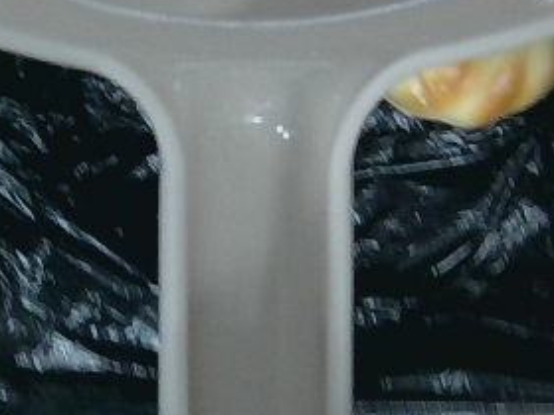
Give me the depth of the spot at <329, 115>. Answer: The range from the camera to the spot at <329, 115> is 162 millimeters.
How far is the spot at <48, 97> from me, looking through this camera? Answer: The z-distance from the camera to the spot at <48, 97> is 421 millimeters.
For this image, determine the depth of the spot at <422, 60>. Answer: The image puts the spot at <422, 60> at a depth of 169 millimeters.
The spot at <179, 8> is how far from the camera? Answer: Along the camera's viewing axis, the spot at <179, 8> is 209 millimeters out.
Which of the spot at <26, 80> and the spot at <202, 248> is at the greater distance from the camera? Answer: Looking at the spot at <26, 80> and the spot at <202, 248>, the one further back is the spot at <26, 80>.
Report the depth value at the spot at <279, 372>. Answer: The distance between the camera and the spot at <279, 372> comes out to 156 millimeters.
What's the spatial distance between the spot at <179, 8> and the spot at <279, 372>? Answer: From the spot at <179, 8> to the spot at <279, 372> it is 93 millimeters.
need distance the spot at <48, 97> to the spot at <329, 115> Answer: The straight-line distance between the spot at <48, 97> and the spot at <329, 115> is 285 millimeters.
